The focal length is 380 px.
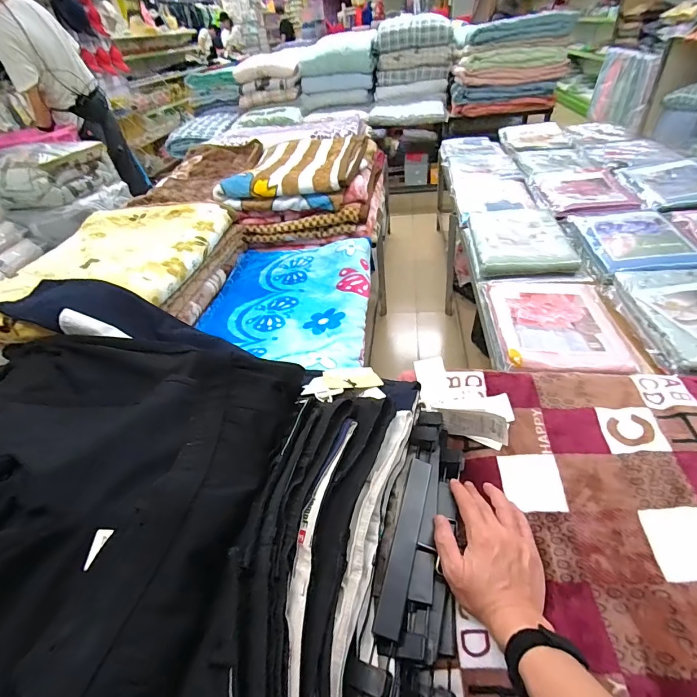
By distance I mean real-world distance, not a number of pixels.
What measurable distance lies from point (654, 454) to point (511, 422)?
18.4cm

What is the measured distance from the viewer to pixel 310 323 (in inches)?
40.63

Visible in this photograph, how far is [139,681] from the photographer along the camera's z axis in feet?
1.243

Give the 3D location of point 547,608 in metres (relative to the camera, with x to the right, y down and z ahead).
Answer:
(0.225, 0.293, 0.433)

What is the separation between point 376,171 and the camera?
1738mm

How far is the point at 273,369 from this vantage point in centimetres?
58.0

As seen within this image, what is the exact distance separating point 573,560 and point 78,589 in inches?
22.36

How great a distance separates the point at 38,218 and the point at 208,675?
7.742 ft

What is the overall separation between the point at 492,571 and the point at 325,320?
722 mm

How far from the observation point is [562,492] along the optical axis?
50.9cm

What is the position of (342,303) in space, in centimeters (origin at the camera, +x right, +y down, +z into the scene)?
(-1.7, -12.6, 107.9)

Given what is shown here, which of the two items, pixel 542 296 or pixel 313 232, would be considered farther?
pixel 313 232

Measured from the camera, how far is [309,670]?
0.353 meters

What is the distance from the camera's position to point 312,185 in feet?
4.233

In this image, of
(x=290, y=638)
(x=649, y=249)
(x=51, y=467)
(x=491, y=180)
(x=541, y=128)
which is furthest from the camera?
(x=541, y=128)

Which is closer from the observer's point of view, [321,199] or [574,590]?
[574,590]

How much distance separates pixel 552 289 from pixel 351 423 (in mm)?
826

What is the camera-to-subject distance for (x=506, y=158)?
200.3 cm

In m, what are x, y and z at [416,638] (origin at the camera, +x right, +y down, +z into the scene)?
(0.071, 0.301, 0.399)

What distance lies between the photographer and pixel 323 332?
0.984 metres

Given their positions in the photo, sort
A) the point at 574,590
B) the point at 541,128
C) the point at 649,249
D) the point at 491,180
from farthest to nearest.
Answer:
the point at 541,128 → the point at 491,180 → the point at 649,249 → the point at 574,590

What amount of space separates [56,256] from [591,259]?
164.6 centimetres

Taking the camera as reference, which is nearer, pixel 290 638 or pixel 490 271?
pixel 290 638
